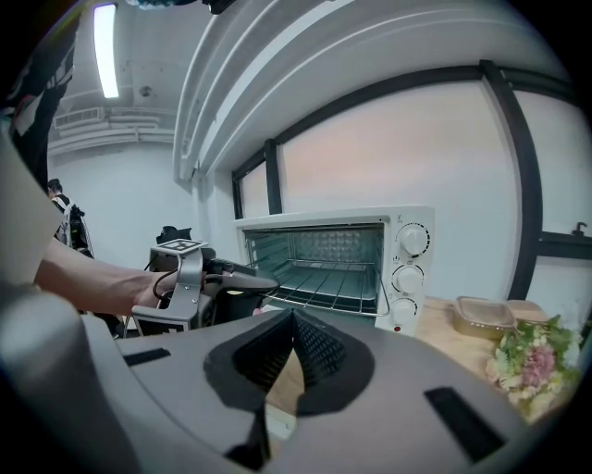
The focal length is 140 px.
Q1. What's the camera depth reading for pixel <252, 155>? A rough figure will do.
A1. approx. 5 feet

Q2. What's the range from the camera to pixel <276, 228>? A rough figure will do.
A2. approx. 1 foot

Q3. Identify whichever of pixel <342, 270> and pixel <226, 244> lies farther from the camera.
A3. pixel <226, 244>

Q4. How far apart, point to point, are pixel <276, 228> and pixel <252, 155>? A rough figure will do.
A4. approx. 5 feet

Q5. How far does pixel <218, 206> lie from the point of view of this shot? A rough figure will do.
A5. approx. 6 feet

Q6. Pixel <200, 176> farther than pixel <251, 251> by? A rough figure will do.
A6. approx. 5 feet

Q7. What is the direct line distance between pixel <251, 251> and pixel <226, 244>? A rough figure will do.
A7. approx. 5 feet

